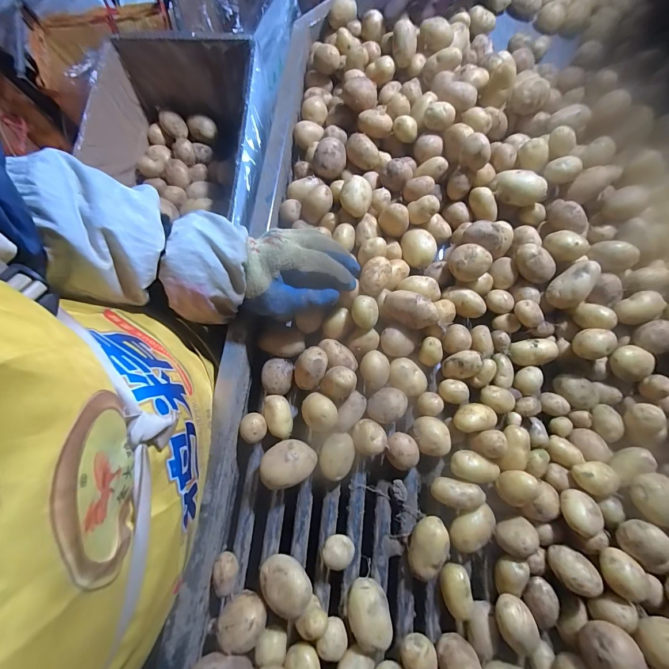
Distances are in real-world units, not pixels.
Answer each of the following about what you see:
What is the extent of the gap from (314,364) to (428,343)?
14.5cm

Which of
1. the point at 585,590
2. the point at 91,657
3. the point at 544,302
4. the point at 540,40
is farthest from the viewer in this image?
the point at 540,40

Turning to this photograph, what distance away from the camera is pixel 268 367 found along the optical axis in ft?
1.319

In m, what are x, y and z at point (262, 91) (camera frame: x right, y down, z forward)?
(-0.120, -0.407, 0.554)

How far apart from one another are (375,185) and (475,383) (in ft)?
0.995

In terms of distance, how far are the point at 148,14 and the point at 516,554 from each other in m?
1.089

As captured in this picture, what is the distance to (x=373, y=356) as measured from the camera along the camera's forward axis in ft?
1.314

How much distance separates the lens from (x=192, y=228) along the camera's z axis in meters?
0.326

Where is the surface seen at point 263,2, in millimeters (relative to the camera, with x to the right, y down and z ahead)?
(-166, -786, 777)

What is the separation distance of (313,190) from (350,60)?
23.7 cm

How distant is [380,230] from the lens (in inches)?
18.56

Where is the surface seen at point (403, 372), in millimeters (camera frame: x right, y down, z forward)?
(84, 45, 412)

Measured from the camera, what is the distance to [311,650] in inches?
13.31

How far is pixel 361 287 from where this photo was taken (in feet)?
1.345

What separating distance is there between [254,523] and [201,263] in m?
0.290

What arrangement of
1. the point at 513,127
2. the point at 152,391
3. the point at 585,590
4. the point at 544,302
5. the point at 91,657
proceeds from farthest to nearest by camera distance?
the point at 513,127 → the point at 544,302 → the point at 585,590 → the point at 152,391 → the point at 91,657

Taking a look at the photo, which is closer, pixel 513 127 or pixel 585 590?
pixel 585 590

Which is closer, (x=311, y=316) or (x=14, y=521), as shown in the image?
(x=14, y=521)

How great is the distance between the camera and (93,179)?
11.62 inches

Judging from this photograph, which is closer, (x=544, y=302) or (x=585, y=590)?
(x=585, y=590)

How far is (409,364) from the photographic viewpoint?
1.361 ft

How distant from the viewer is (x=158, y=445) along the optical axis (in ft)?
0.737

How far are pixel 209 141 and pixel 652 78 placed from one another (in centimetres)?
83.2
